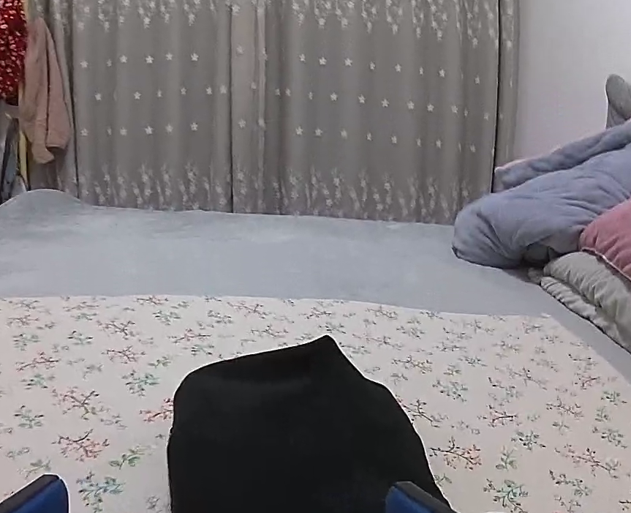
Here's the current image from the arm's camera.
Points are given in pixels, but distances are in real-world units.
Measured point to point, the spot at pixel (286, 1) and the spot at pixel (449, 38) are 0.76 meters apart.
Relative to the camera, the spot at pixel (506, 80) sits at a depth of 2.46 meters.
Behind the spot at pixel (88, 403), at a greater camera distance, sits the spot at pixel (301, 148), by 1.94 meters.
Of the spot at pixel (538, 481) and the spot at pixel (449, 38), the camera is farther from the spot at pixel (449, 38).
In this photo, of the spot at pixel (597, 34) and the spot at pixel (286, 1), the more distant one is the spot at pixel (286, 1).
